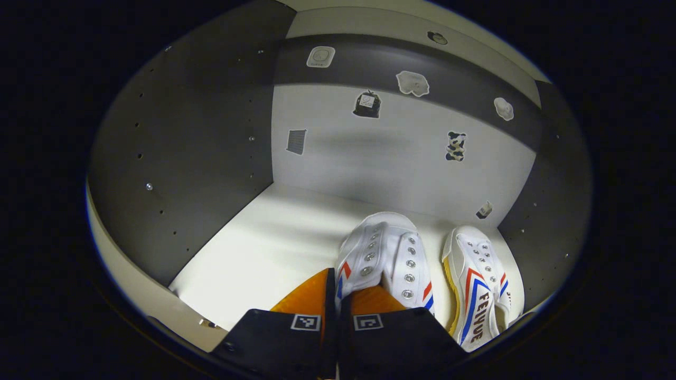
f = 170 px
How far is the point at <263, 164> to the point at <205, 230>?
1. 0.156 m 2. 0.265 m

1.

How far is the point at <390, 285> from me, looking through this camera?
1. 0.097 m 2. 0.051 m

1.

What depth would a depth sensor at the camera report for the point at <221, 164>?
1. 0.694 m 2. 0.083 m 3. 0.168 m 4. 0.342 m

3.

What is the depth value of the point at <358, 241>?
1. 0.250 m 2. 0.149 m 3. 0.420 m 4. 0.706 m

2.

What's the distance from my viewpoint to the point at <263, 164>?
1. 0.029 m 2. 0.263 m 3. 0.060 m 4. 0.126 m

2.

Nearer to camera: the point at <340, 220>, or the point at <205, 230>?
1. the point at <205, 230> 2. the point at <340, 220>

1.

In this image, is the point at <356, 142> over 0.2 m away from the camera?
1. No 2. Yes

2.

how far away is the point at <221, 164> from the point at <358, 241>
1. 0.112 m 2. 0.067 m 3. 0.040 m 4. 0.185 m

4.

